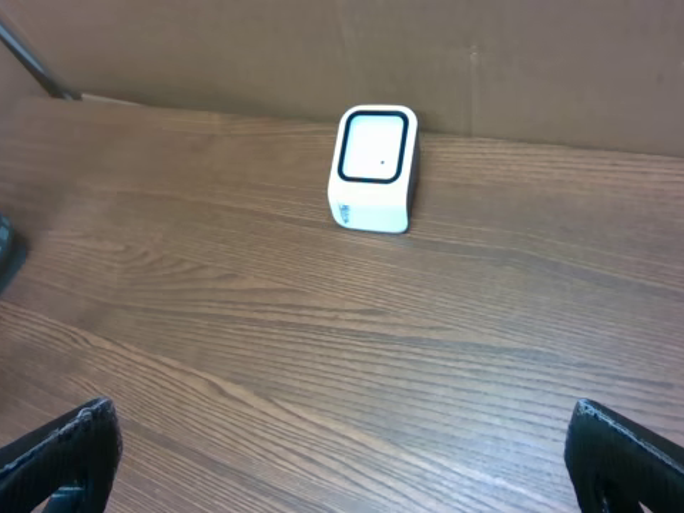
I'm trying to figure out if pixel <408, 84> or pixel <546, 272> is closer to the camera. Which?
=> Pixel <546, 272>.
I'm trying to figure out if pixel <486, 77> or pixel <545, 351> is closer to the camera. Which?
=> Pixel <545, 351>.
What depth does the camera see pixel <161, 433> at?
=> Approximately 47.9 centimetres.
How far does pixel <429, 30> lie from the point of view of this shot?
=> Approximately 48.6 centimetres.
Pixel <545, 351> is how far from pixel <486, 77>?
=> Approximately 29.7 centimetres.
